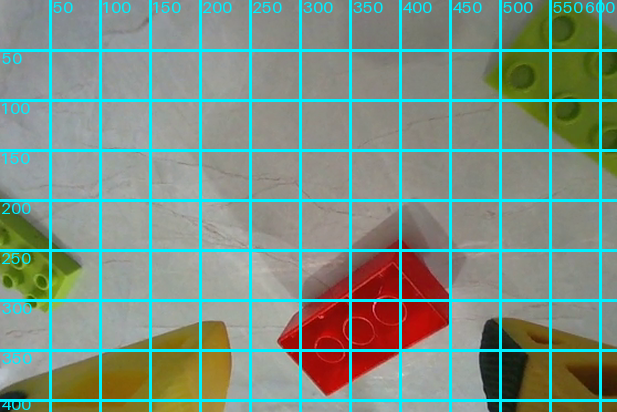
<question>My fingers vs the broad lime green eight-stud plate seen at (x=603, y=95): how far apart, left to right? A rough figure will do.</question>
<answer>right 7 centimetres</answer>
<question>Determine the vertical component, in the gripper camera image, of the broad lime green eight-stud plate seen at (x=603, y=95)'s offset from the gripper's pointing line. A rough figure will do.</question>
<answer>up 4 centimetres</answer>
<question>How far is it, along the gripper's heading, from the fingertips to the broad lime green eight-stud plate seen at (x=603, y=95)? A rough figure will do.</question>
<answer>6 centimetres</answer>
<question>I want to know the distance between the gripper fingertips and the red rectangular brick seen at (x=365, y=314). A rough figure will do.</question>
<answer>7 centimetres</answer>
